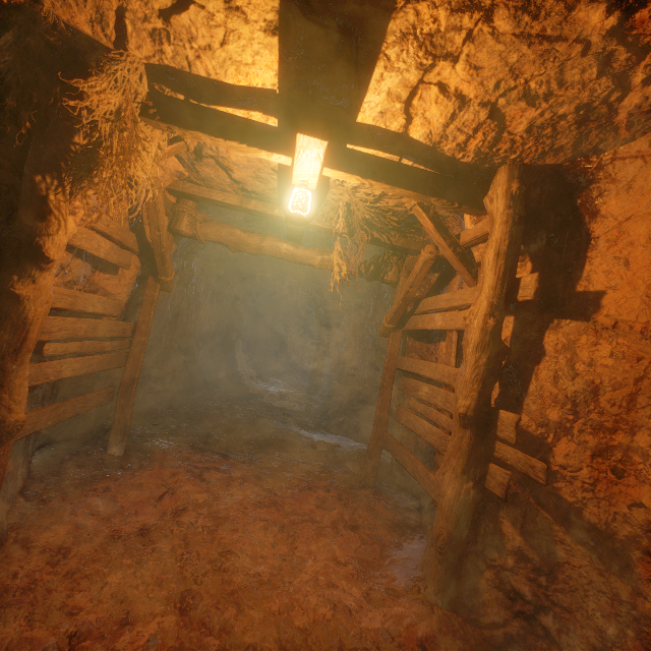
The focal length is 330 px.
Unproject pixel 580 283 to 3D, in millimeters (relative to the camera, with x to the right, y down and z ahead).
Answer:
(2367, -392, 3023)

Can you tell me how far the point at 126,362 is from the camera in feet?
17.1

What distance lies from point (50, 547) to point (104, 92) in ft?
13.0

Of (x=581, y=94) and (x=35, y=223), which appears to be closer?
(x=581, y=94)

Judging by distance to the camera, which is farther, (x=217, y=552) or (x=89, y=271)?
(x=89, y=271)

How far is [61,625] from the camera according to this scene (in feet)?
7.64

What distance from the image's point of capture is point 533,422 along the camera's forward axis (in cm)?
293

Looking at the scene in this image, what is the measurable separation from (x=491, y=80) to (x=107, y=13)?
9.72ft

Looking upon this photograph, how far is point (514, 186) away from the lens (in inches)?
125

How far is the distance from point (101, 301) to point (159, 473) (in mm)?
2465

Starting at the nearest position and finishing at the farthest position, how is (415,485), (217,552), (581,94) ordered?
(581,94) → (217,552) → (415,485)

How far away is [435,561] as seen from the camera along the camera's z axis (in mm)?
3086

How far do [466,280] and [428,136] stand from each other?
1782mm

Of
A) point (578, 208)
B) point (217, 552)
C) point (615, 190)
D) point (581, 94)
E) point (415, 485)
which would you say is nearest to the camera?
point (581, 94)

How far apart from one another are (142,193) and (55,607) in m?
3.55

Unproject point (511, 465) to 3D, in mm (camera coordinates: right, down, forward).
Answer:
(1605, 1209, 2814)

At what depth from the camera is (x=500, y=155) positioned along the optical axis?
314 centimetres

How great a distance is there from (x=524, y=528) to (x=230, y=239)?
17.8 feet

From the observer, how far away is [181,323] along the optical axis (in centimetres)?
858

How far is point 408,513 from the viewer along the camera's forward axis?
198 inches

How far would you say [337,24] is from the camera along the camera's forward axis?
7.28ft

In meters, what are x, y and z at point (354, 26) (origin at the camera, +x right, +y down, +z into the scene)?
(0.20, -2.01, 2.20)

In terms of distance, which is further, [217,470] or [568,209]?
[217,470]
